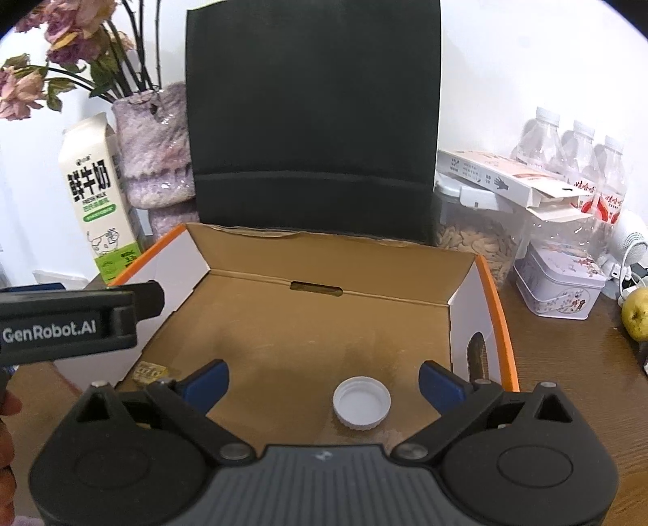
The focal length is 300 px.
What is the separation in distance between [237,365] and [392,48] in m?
0.305

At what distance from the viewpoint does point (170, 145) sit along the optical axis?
0.908ft

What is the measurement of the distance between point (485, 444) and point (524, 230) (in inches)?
12.25

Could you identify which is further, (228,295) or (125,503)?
(228,295)

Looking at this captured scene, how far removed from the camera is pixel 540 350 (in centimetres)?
24.6

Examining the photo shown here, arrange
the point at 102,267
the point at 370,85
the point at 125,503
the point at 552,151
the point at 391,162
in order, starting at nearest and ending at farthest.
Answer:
the point at 125,503, the point at 370,85, the point at 391,162, the point at 552,151, the point at 102,267

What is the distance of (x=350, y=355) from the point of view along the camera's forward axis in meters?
0.262

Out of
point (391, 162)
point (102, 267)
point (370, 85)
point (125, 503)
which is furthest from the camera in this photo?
point (102, 267)

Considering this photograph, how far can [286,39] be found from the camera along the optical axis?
19.7cm

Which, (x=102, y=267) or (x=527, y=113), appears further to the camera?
(x=102, y=267)

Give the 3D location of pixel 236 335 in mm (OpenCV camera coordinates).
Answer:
(-86, 42, 283)

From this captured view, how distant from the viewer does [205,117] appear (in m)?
0.254

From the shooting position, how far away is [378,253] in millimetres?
284

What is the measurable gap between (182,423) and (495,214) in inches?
12.11

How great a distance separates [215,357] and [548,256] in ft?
1.212

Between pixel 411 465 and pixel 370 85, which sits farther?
pixel 370 85

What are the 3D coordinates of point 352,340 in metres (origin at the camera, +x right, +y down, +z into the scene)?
(0.025, 0.045, 0.275)

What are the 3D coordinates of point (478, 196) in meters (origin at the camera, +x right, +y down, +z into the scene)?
(0.142, -0.089, 0.244)

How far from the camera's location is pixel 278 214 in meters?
0.306

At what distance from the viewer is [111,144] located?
0.866 ft

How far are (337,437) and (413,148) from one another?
0.243 meters

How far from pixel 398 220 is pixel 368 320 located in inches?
4.01

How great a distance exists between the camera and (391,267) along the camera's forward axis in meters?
0.290
